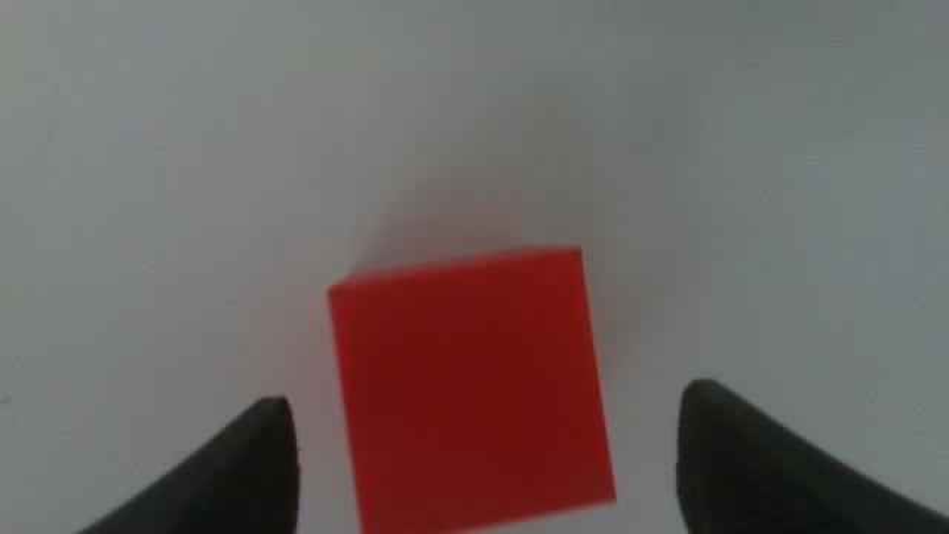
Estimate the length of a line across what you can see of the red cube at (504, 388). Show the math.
Real size: about 5.5 cm
Edge pixels: (344, 411), (598, 375)
Size in pixels = sqrt((598 - 344)^2 + (411 - 375)^2) = 257 px
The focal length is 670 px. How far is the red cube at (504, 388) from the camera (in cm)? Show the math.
Depth = focal length * real size / size in pixels = 670 * 5.5 / 257 = 14.3 cm
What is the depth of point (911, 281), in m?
0.19
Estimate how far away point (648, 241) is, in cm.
18.6
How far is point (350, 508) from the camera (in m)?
0.19
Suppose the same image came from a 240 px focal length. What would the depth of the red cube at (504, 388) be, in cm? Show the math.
Depth = focal length * real size / size in pixels = 240 * 5.5 / 257 = 5.1 cm
